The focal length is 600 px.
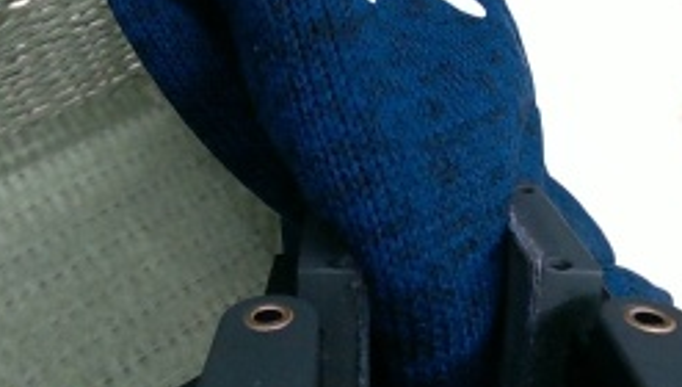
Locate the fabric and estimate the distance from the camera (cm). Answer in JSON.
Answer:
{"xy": [393, 114], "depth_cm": 8.3}

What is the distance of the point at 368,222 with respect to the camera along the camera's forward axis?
8.1 cm

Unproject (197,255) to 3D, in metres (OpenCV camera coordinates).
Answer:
(-0.096, 0.042, 0.408)

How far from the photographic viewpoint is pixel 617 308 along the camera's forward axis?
7.1 centimetres

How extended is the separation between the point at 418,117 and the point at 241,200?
0.354 metres

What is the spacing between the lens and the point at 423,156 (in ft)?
0.277

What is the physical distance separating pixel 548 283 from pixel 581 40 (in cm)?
55.5

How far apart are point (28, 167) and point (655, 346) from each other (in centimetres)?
43.5

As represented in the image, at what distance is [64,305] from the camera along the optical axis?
0.381 meters

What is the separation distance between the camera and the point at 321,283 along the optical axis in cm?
7.9

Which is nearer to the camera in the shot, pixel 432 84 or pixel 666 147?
pixel 432 84

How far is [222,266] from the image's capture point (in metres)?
0.407

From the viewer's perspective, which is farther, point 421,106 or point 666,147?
point 666,147

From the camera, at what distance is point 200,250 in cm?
41.0

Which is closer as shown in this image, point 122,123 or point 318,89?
point 318,89

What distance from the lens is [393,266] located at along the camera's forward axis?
0.080 meters

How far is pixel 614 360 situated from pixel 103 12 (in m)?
0.406

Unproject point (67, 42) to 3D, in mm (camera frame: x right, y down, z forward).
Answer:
(-179, -99, 399)
